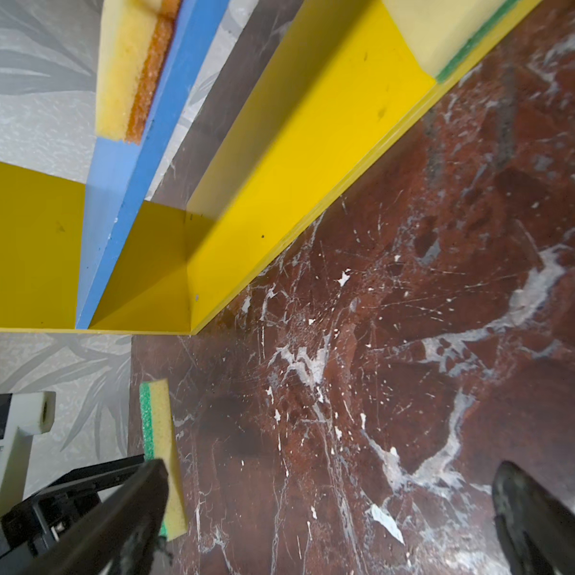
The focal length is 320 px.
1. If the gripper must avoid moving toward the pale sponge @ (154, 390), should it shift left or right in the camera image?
Right
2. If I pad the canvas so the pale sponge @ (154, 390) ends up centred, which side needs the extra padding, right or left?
Left
